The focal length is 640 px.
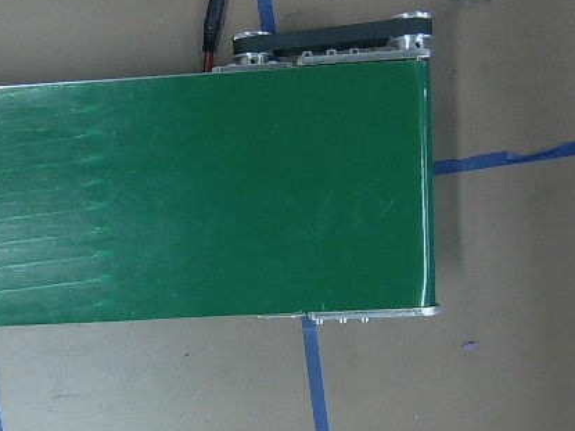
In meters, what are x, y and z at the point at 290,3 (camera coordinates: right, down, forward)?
(0.001, -0.149, 0.461)

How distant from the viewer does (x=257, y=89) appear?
1.302 feet

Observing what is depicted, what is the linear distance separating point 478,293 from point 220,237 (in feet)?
0.659

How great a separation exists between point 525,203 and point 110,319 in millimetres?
303

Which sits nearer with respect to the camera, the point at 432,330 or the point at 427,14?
the point at 427,14

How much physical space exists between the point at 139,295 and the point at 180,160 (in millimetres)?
91

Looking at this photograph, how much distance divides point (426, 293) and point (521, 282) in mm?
112

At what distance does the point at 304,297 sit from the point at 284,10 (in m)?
0.205

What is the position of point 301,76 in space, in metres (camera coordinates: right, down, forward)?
(0.008, -0.084, 0.397)

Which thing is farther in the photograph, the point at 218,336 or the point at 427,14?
the point at 218,336

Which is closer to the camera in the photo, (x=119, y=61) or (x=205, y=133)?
(x=205, y=133)

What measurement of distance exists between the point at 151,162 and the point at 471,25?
0.245 metres

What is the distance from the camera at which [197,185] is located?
40.1cm

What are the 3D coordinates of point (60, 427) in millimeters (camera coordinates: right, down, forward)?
(-173, 162, 470)

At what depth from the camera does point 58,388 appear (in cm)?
46.9

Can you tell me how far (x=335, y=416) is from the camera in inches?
18.82

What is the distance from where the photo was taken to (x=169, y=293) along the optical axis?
40.4cm

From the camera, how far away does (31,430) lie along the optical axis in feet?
1.540

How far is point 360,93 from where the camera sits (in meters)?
0.399

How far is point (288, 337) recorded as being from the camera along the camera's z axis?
0.473 m

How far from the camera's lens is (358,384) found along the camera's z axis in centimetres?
47.7
